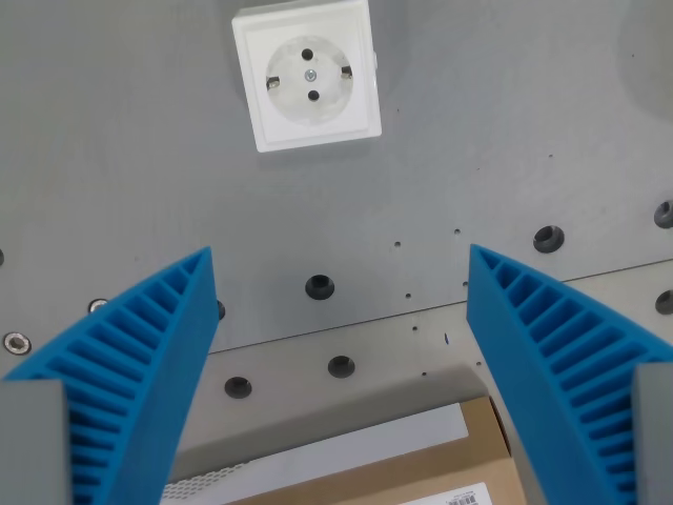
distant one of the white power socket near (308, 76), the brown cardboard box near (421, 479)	The brown cardboard box
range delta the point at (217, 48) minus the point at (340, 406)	-10.2 cm
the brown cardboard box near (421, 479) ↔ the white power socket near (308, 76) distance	24.1 cm
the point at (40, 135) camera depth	34.8 cm
